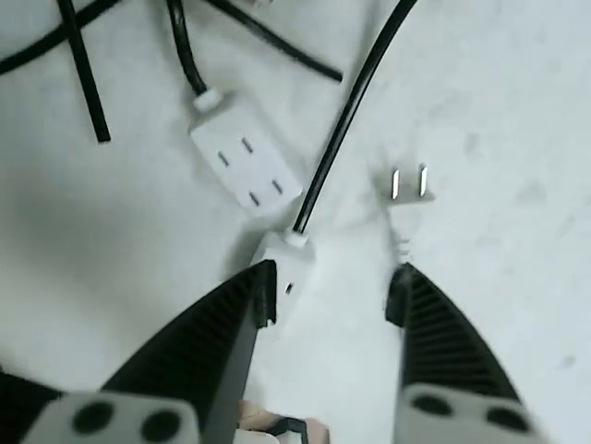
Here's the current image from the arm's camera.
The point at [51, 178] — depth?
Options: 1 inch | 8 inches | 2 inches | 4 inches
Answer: 8 inches
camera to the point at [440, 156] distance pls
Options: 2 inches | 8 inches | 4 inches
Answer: 8 inches
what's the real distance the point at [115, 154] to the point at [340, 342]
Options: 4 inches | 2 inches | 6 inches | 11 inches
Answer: 6 inches
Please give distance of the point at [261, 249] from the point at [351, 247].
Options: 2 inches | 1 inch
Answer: 2 inches
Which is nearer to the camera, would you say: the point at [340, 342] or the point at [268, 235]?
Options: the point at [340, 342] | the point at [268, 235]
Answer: the point at [268, 235]
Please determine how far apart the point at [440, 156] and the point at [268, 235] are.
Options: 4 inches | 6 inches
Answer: 4 inches
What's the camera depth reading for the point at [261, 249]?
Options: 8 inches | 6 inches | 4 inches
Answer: 8 inches
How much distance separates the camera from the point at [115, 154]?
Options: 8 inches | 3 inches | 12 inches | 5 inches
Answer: 8 inches
